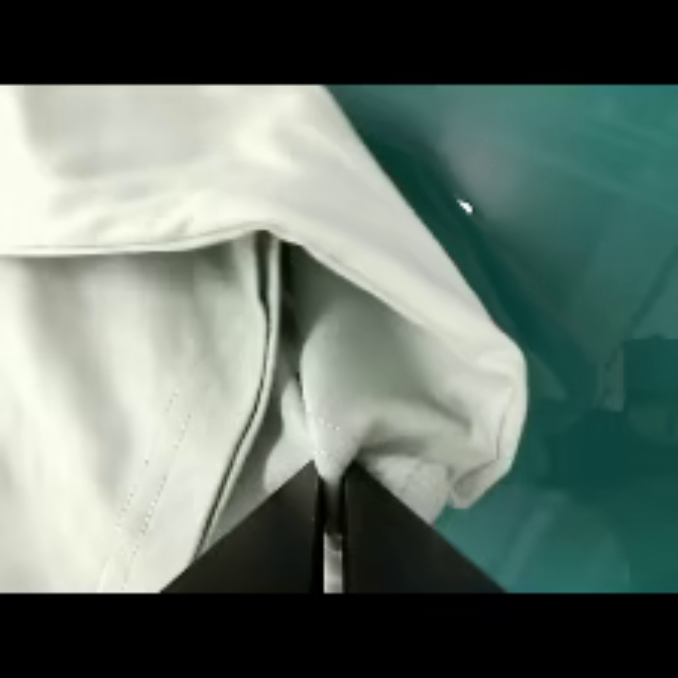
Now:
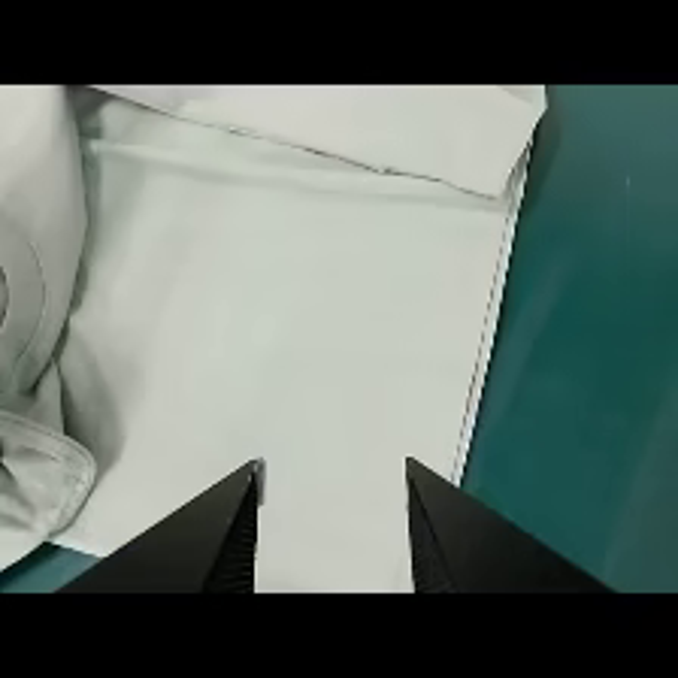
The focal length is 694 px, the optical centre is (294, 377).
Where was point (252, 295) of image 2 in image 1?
out of view
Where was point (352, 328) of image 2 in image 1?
out of view
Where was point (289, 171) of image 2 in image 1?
out of view
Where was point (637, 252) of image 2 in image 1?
out of view
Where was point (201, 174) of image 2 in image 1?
out of view
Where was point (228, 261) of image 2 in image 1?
out of view
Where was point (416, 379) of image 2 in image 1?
out of view
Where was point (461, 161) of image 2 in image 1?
out of view
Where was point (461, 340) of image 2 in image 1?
out of view
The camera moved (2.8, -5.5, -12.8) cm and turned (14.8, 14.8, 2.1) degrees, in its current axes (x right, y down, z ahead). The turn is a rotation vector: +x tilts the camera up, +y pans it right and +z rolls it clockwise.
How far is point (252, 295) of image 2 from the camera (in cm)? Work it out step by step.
In image 1: out of view, so can't triangulate
Depth: about 47.1 cm
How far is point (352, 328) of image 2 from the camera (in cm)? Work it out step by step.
In image 1: out of view, so can't triangulate
Depth: about 45.5 cm
